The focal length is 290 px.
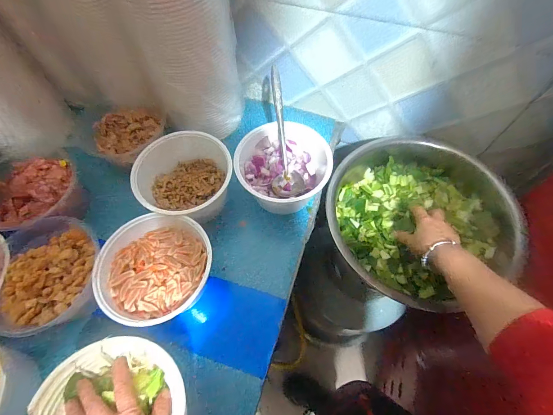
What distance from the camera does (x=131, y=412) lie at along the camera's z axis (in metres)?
0.328

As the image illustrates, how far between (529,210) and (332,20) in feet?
1.762

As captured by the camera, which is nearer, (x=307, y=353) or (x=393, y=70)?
(x=393, y=70)

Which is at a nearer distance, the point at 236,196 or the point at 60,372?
the point at 60,372

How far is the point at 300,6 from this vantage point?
0.498 meters

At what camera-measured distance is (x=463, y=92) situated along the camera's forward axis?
1.734 feet

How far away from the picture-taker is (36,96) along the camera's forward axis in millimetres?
584

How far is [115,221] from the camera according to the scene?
55.9cm

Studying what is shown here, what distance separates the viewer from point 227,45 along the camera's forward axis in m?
0.515

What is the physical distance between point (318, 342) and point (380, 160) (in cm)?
75.7

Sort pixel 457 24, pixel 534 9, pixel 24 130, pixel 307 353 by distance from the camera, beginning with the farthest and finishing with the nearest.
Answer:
pixel 307 353
pixel 24 130
pixel 457 24
pixel 534 9

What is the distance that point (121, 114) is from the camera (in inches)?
23.79

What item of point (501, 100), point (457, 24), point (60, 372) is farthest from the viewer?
point (501, 100)

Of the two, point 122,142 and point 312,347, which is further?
point 312,347

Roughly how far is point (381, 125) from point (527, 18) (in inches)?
11.29

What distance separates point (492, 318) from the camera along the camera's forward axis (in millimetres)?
347

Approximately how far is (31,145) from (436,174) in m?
0.852

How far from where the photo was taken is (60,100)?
62.9 centimetres

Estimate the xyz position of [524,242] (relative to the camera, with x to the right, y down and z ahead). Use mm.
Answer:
(428, 60, 496)

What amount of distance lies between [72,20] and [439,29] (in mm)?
608

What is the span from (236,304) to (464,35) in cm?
57.2

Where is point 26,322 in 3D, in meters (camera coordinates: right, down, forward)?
(-0.357, 0.164, 0.409)

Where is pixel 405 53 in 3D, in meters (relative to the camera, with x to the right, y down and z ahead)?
(0.228, -0.272, 0.507)
